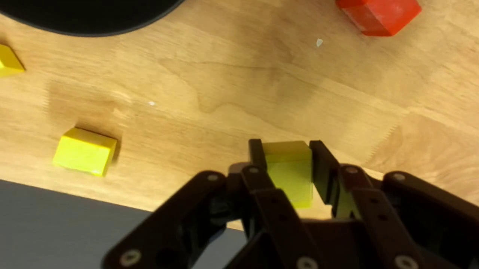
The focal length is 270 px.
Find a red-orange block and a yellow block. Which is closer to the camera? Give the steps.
Red-orange block: at (380, 17), depth ≈ 18.8 cm
Yellow block: at (85, 150), depth ≈ 24.1 cm
Depths: 18.8 < 24.1
Closer to the camera: red-orange block
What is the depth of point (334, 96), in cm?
25.6
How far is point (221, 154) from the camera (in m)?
0.289
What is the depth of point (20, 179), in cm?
29.7
